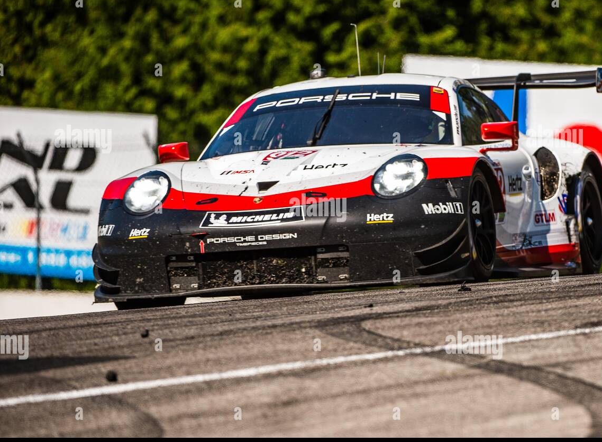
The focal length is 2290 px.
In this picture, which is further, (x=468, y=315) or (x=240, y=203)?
(x=240, y=203)

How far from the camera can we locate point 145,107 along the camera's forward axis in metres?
39.8

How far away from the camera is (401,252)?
1186 cm

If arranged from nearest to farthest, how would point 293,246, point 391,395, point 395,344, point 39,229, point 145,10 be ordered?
1. point 391,395
2. point 395,344
3. point 293,246
4. point 39,229
5. point 145,10

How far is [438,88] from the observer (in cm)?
1480

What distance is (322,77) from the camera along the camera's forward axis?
54.4 feet

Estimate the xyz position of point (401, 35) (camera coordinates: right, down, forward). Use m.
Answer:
(1.61, -2.99, 36.79)

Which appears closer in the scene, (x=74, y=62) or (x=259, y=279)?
(x=259, y=279)

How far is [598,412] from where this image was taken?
635 centimetres

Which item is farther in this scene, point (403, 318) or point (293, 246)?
point (293, 246)

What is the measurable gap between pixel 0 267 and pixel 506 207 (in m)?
13.9

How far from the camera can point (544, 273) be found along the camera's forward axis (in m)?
15.0

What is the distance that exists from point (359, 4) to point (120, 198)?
24839 millimetres

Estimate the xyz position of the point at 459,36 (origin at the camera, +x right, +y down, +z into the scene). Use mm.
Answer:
(2750, -3189, 39592)

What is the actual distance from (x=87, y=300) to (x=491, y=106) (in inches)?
348

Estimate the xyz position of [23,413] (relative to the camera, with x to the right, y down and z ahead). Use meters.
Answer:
(-0.84, 0.58, 6.91)

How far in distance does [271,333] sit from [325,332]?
9.4 inches

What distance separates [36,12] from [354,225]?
34578mm

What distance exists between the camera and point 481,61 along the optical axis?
2931 cm

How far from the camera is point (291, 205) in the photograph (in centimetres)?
1205

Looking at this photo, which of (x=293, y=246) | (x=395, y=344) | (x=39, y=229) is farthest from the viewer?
(x=39, y=229)

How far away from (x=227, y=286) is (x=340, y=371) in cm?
471

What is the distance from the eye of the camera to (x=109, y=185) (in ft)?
44.4
